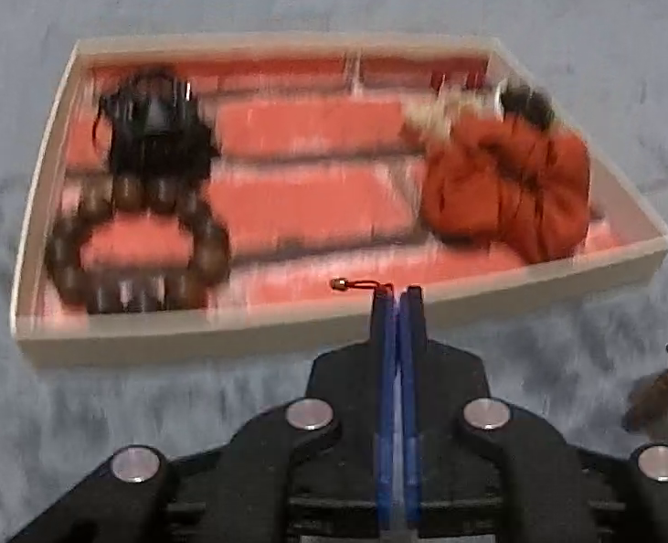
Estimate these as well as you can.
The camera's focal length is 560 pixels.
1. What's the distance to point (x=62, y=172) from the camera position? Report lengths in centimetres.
29.7
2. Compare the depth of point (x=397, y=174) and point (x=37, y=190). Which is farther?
point (x=397, y=174)
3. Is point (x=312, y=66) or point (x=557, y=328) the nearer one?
point (x=557, y=328)
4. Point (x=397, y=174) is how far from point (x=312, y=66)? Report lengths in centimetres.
12.1
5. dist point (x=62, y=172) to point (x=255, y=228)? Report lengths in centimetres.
12.0
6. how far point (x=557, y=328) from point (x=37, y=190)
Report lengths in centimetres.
26.7
